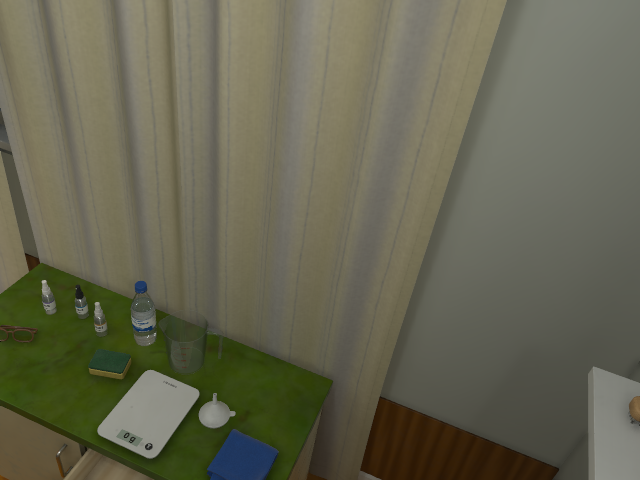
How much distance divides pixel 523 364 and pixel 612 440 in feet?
1.941

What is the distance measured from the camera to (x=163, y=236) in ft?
5.081

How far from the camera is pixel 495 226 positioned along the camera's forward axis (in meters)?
1.211

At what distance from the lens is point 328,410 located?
169.0 cm

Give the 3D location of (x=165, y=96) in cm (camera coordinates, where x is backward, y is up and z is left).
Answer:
(-129.5, 33.5, 36.0)

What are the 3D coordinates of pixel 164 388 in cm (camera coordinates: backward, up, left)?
(-147.2, -39.4, 41.2)

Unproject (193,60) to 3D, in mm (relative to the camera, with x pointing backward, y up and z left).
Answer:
(-1192, 385, 272)

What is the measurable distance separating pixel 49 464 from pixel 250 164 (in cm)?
102.8

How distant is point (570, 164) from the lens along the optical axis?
1.078 metres

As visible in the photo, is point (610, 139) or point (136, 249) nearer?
point (610, 139)

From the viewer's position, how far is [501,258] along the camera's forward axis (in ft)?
4.097

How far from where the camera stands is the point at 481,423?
1.563 metres

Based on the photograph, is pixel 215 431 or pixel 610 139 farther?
pixel 215 431

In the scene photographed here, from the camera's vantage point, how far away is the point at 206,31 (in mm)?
1162

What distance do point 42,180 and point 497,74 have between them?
4.108 ft

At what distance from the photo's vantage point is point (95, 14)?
123.8 cm

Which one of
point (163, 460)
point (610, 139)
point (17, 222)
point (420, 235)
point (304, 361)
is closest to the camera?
point (610, 139)

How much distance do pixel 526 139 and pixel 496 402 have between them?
761 millimetres

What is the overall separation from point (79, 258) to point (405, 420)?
1.131 meters

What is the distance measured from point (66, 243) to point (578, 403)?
1526mm

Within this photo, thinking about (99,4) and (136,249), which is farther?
(136,249)

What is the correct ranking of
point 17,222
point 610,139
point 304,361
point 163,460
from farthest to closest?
point 17,222 > point 304,361 > point 163,460 > point 610,139

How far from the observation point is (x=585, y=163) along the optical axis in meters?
1.067
